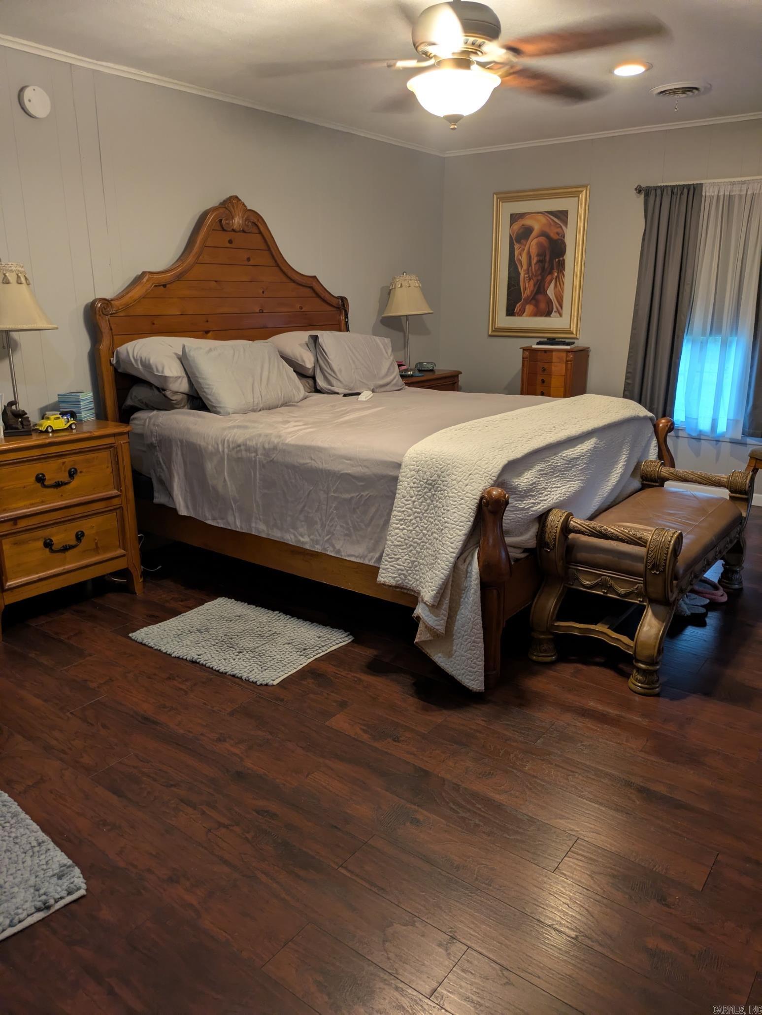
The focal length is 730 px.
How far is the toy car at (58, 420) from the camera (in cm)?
339.2
